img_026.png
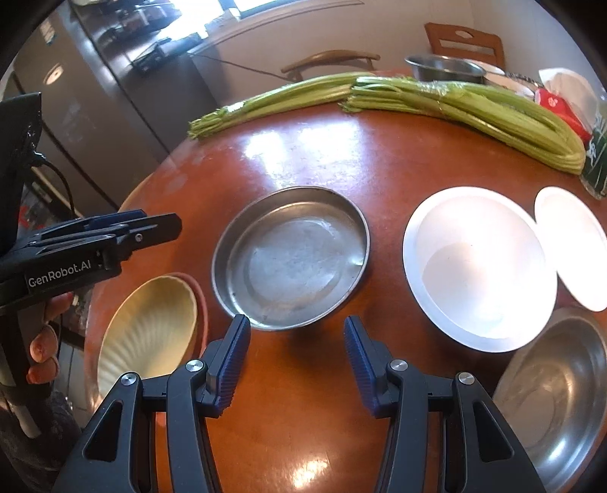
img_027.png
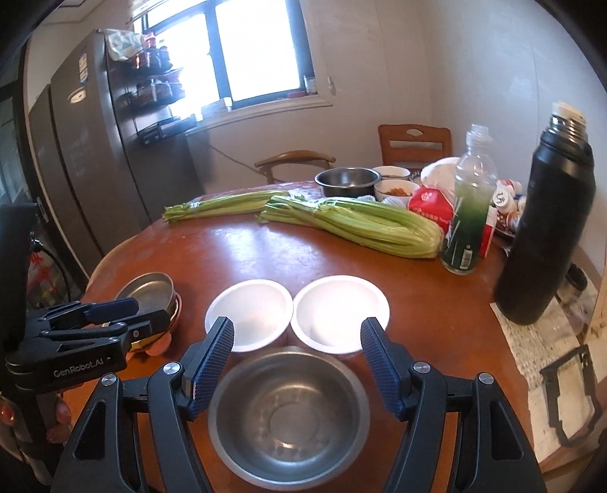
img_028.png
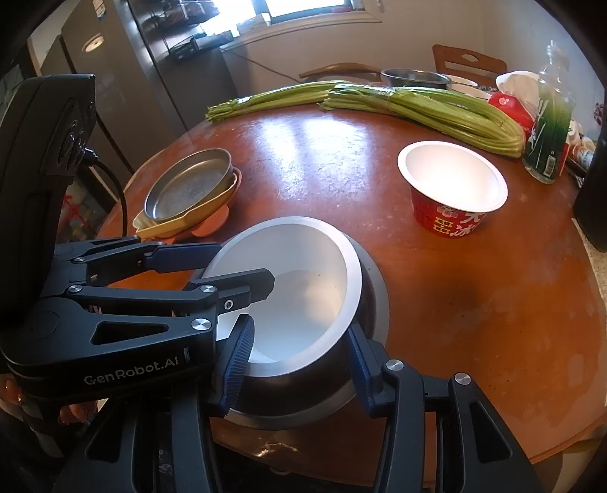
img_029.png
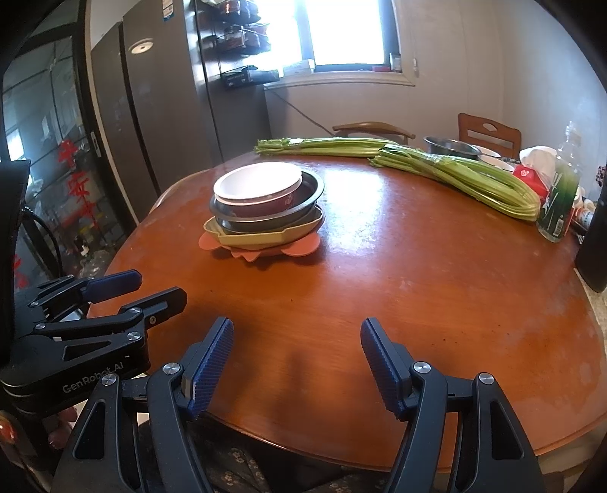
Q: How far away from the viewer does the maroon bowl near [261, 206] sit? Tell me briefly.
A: Maybe 23.8 cm.
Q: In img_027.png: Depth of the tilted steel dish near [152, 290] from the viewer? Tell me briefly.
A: 35.5 cm, roughly.
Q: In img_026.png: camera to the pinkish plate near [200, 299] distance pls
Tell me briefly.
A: Its depth is about 17.8 cm.
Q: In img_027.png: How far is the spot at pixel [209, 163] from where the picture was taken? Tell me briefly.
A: 136.8 cm, roughly.
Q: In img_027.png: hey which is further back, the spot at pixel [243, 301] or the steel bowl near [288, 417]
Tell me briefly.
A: The spot at pixel [243, 301] is deeper.
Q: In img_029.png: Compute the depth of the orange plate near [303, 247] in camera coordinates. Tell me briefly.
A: Roughly 25.4 cm.
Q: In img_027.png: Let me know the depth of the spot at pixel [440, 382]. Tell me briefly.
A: That's 6.4 cm.
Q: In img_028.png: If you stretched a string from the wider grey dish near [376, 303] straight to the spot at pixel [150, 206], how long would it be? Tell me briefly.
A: Close to 30.8 cm.
